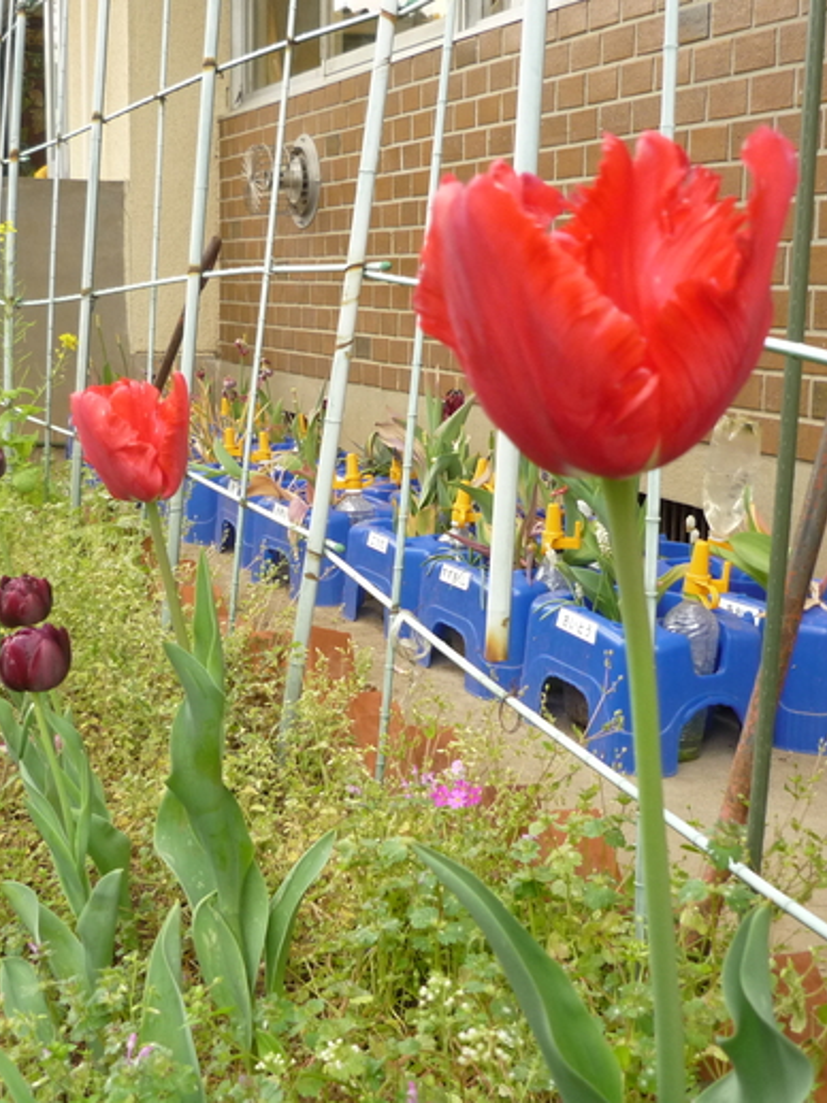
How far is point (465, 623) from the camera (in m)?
2.951
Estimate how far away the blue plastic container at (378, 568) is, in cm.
334.0
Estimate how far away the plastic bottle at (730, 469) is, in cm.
299.8
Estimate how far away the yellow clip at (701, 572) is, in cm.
262.3
